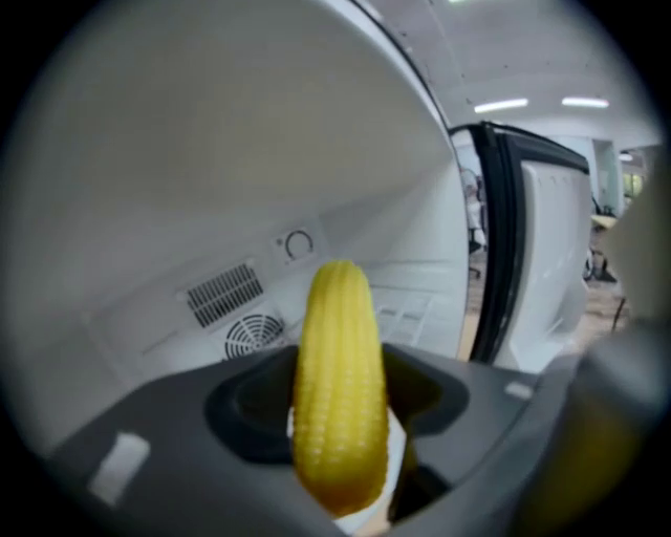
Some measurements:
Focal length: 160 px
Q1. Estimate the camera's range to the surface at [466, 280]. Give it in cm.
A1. roughly 14.8cm

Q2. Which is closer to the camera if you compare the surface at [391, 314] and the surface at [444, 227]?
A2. the surface at [444, 227]

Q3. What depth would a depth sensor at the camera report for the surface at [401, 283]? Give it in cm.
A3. roughly 20.5cm

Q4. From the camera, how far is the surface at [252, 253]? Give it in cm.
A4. roughly 18.4cm

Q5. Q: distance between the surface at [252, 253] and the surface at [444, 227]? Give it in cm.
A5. roughly 22.2cm

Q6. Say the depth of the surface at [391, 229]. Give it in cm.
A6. roughly 18.1cm

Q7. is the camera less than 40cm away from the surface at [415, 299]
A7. yes

